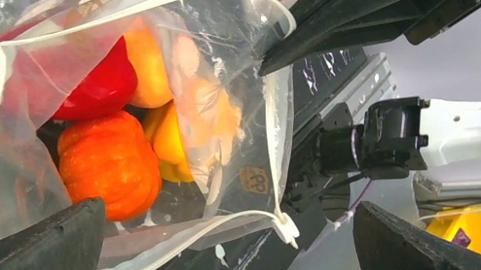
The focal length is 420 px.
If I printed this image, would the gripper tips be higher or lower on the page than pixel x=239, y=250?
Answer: In the image, the gripper tips appear higher than pixel x=239, y=250.
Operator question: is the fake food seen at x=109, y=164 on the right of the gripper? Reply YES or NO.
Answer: NO.
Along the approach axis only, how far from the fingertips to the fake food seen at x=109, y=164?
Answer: The fake food seen at x=109, y=164: 8.8 cm.
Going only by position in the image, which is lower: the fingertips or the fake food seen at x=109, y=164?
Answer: In the image, the fingertips appear lower than the fake food seen at x=109, y=164.
